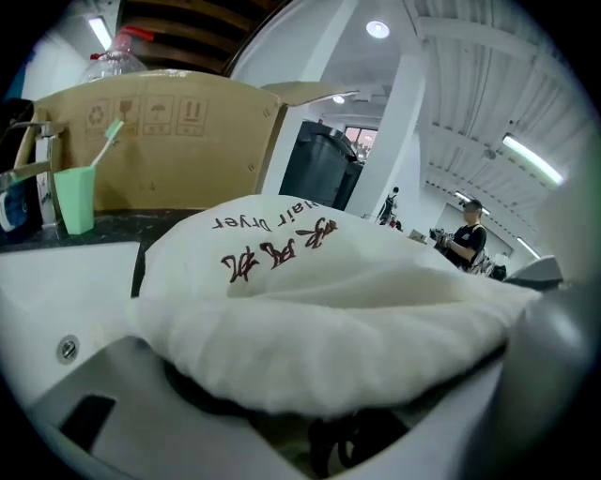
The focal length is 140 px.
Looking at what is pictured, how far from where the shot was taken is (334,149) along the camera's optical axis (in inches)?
31.50

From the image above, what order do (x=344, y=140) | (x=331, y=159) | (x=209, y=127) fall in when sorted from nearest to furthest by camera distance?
(x=209, y=127)
(x=344, y=140)
(x=331, y=159)

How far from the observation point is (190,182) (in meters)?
0.238

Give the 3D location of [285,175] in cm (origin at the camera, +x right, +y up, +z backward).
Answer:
(-8.4, 39.5, -82.2)

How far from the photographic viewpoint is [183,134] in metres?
0.172

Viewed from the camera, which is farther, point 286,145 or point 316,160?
point 316,160

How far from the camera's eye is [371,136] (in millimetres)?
4891

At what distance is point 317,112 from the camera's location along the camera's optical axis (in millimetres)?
5067

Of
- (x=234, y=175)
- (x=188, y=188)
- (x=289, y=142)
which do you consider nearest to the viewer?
(x=188, y=188)

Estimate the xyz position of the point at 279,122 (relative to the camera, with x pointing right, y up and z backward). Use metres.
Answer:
(-0.080, 0.488, -0.485)

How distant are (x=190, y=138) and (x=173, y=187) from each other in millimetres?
102

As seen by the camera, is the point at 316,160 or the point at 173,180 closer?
the point at 173,180

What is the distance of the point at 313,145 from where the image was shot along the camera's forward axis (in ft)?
2.357

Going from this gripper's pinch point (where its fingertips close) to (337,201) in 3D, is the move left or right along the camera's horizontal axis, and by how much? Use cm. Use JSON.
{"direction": "right", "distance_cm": 37.5}

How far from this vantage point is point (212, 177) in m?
0.262

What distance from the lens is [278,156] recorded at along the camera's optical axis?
0.551 m

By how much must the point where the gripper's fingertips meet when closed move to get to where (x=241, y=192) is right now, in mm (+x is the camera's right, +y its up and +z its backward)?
(-151, 173, -223)

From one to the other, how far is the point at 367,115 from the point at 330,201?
6.061 m

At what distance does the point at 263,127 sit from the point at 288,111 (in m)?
0.357

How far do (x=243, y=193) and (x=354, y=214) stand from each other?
1041mm

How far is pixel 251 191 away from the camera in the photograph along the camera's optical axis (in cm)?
34.7

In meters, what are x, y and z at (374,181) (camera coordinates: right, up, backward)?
(0.611, 0.477, -1.022)

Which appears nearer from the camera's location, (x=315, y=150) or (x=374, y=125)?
(x=315, y=150)

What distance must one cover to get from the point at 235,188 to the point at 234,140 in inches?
4.44

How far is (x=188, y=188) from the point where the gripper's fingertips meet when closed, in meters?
0.317

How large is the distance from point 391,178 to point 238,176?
3.827 ft
